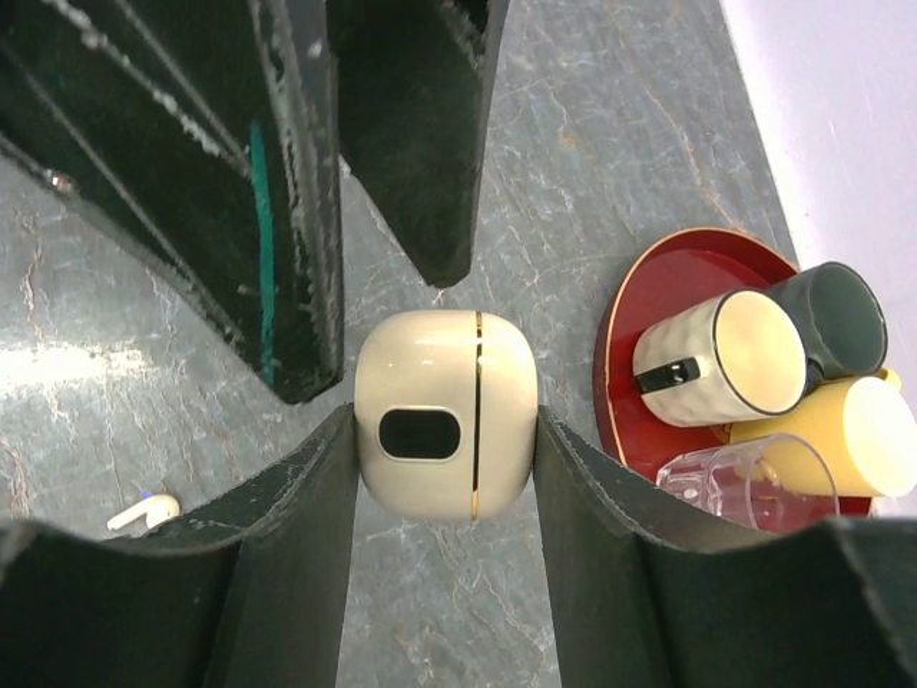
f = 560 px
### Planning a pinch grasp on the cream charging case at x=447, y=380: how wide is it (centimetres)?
4.2

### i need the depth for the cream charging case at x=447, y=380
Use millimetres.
127

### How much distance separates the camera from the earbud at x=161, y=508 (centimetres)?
27.7

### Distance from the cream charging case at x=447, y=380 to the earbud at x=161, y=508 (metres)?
0.221

